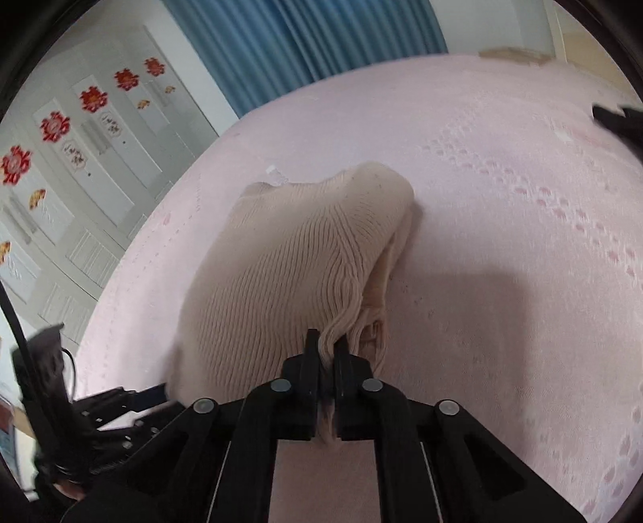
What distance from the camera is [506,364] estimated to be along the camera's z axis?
0.394 ft

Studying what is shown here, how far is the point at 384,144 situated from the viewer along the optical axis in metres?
0.342

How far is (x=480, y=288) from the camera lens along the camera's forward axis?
0.159 meters

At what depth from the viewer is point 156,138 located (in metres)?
1.464

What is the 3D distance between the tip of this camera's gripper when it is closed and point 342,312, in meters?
0.017

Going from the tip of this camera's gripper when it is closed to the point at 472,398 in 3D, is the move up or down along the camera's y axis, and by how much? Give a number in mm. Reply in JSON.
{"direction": "down", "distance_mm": 40}

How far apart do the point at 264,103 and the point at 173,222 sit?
1.840 m

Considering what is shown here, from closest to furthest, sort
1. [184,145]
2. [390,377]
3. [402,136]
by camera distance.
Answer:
[390,377] → [402,136] → [184,145]

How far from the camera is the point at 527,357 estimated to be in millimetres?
115

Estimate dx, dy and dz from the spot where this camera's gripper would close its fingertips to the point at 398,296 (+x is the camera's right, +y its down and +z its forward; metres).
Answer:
(0.053, -0.019, 0.052)

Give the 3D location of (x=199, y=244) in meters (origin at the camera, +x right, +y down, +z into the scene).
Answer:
(-0.213, -0.048, 0.380)

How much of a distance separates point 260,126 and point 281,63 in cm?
129.7

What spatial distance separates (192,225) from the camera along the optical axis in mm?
455

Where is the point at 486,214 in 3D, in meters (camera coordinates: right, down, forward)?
(0.151, -0.055, 0.194)

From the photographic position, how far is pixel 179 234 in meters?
0.461

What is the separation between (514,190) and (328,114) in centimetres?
52.2

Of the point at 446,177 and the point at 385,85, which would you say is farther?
the point at 385,85

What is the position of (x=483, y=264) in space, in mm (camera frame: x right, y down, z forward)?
(124, -7, 169)

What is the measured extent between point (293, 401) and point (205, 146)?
2.576 m

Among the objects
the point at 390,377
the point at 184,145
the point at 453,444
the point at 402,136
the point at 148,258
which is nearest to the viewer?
the point at 453,444

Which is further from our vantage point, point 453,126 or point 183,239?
point 183,239

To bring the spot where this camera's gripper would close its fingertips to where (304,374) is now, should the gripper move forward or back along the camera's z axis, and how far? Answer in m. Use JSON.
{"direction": "back", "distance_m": 0.039}

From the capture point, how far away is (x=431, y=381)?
0.136m

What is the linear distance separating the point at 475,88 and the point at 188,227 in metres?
0.746

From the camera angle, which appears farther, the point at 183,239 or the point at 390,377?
the point at 183,239

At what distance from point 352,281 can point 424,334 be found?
65 mm

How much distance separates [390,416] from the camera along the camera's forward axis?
0.065 meters
